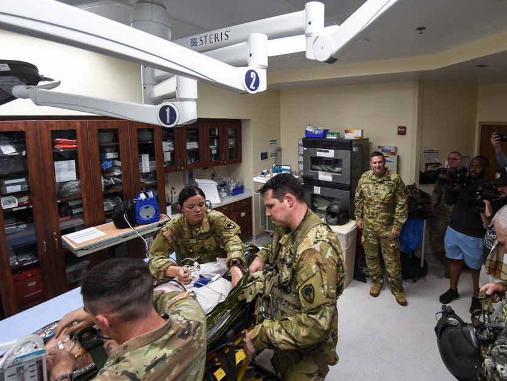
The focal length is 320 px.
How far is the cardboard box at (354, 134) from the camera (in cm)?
449.2
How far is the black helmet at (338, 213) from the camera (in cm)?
388.1
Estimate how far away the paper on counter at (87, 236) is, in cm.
308.2
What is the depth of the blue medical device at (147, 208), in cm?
346.9
